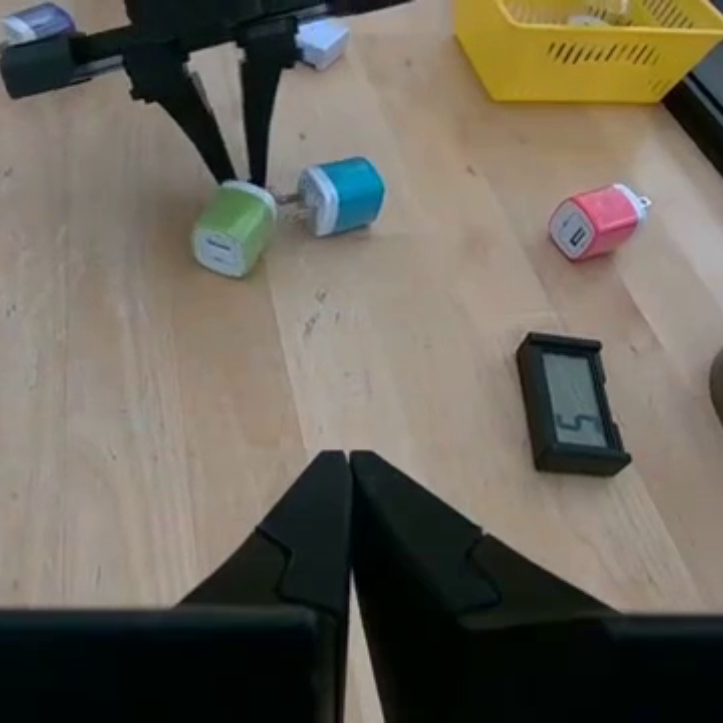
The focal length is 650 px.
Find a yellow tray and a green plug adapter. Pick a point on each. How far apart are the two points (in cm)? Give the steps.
Yellow tray: pixel (599, 47), depth ~ 39.8 cm
Green plug adapter: pixel (233, 231), depth ~ 29.5 cm
Offset in the image plane ~ 25.6 cm
Depth offset = 39.8 - 29.5 = 10.3 cm
Distance = sqrt(offset in the image plane**2 + depth offset**2) = sqrt(25.6**2 + 10.3**2) = 27.6 cm
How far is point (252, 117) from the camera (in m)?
0.306
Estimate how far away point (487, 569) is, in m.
0.065
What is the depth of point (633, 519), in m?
0.263
